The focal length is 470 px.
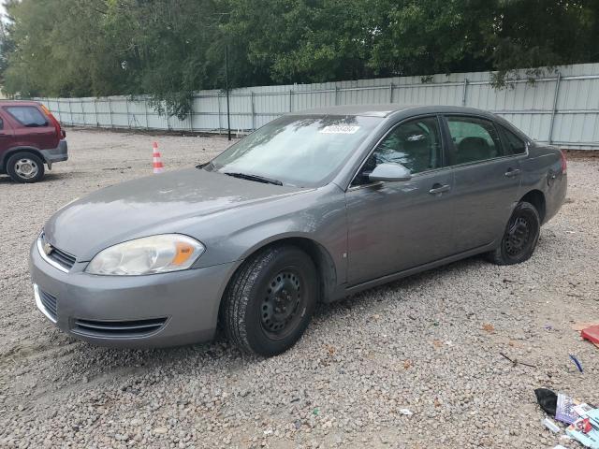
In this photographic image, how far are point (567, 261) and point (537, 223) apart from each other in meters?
0.53

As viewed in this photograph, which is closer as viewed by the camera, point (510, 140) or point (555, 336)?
point (555, 336)

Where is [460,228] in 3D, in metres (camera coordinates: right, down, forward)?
(1.43, 0.04, 4.19)

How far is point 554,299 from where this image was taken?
4086 mm

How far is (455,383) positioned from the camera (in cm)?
288

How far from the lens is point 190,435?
2.46 m

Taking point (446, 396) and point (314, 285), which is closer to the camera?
point (446, 396)

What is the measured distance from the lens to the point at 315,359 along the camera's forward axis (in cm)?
314

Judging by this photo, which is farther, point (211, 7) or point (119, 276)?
point (211, 7)

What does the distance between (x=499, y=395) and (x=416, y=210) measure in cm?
151

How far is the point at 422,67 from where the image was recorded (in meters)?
17.6

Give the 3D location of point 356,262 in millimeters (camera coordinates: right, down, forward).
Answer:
(411, 275, 3436)

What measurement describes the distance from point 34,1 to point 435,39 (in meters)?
33.9

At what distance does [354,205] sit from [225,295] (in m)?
1.12

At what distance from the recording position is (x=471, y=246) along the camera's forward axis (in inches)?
173

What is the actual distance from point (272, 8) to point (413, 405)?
19.2 meters

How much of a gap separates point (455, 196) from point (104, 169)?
1085 centimetres

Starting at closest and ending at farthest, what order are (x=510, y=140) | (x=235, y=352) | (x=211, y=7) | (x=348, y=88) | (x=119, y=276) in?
(x=119, y=276), (x=235, y=352), (x=510, y=140), (x=348, y=88), (x=211, y=7)

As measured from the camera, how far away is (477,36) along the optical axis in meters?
15.2

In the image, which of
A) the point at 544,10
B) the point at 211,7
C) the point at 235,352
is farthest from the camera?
the point at 211,7

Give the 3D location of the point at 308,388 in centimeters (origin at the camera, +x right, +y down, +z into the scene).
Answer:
(5, 98, 284)

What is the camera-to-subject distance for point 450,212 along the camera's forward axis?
13.3 feet

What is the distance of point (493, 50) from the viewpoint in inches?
570
